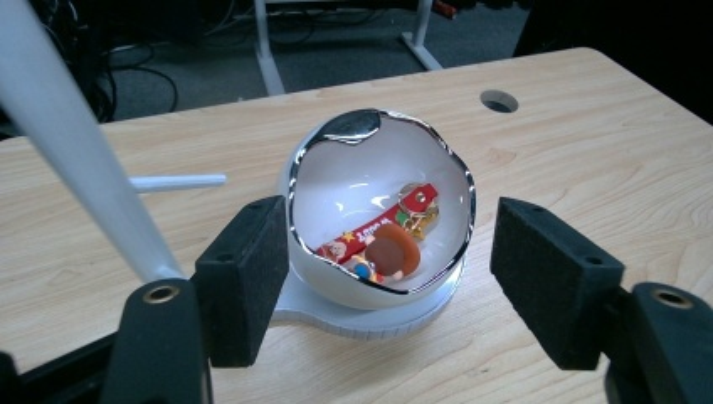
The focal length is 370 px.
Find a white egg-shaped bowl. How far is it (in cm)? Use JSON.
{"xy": [375, 150], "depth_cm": 27.6}
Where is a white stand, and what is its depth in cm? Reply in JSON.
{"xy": [414, 37], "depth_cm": 178.1}
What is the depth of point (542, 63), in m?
0.54
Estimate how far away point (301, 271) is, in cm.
22.3
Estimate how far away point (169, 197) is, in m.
0.33
